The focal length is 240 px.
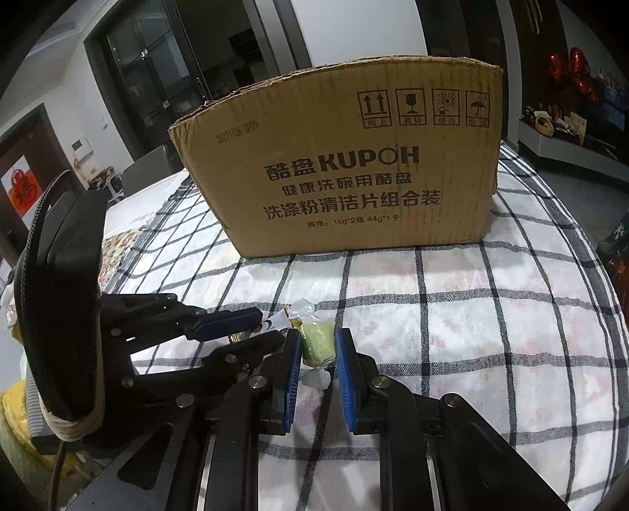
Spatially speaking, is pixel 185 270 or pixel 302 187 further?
pixel 185 270

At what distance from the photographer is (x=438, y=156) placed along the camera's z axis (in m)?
0.128

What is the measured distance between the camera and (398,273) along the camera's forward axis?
0.186 meters

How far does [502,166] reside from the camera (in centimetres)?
25.1

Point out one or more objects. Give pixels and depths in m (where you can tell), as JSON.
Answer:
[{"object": "box", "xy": [354, 168], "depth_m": 0.147}, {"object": "packet", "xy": [274, 322], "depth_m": 0.175}, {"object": "clear twist wrapper", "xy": [317, 341]}, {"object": "checked cloth", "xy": [491, 314], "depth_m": 0.139}]

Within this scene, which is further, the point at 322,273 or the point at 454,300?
the point at 322,273

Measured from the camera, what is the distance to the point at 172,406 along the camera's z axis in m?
0.061

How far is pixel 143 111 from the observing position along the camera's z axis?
3.882 feet

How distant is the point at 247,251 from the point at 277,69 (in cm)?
151.9

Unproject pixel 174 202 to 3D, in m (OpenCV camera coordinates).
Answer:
(-0.315, -0.150, 0.450)

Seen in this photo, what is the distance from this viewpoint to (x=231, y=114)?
123 mm

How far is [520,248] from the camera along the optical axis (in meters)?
0.164

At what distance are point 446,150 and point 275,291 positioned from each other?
171 mm

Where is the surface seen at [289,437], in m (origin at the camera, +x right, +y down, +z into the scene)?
(-0.018, 0.103, 0.124)

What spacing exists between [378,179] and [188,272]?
232mm

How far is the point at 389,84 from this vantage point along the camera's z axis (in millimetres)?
99

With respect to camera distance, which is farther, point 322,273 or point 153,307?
point 322,273

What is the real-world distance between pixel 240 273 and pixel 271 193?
0.096 meters
